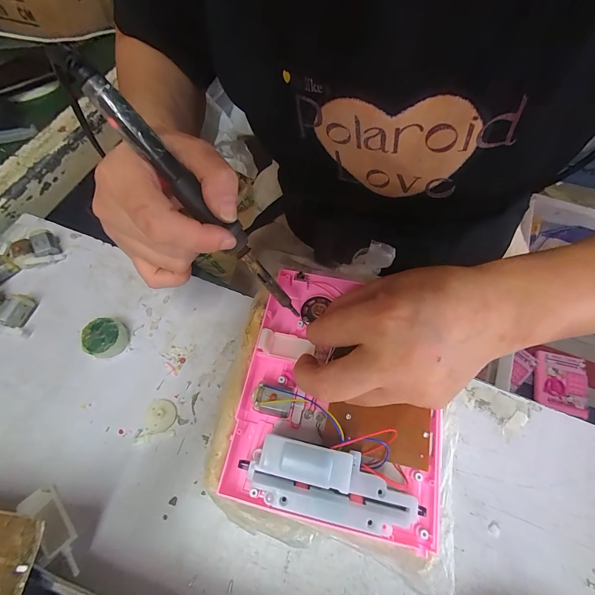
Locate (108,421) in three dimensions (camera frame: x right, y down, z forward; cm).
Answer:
(-15.0, 9.8, 24.4)

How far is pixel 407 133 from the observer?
19.2cm

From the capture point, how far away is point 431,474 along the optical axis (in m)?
0.191

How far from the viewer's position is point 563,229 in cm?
71.5

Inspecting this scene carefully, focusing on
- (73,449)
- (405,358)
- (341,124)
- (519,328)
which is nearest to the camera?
(405,358)

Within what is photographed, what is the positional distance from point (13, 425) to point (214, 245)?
231mm

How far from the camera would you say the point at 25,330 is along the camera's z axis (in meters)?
0.273

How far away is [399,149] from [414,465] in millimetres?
205

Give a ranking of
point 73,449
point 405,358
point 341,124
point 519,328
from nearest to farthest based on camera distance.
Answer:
point 405,358
point 519,328
point 341,124
point 73,449

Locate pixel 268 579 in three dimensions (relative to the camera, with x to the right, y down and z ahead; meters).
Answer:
(-0.019, 0.183, 0.199)

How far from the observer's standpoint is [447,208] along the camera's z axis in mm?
280

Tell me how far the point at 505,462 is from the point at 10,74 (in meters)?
0.764

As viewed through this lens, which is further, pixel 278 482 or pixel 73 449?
pixel 73 449

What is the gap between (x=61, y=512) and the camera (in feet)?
0.700

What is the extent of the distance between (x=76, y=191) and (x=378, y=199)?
380 mm

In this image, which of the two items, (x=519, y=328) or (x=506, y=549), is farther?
(x=506, y=549)

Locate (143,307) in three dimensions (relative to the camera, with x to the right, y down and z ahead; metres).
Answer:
(-0.143, 0.009, 0.286)

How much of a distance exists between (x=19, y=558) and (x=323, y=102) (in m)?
0.306

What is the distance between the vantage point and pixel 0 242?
12.25 inches

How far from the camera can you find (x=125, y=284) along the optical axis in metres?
0.296

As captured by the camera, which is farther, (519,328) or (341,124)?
(341,124)

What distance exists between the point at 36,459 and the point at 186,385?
0.391 feet

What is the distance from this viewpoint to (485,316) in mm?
172
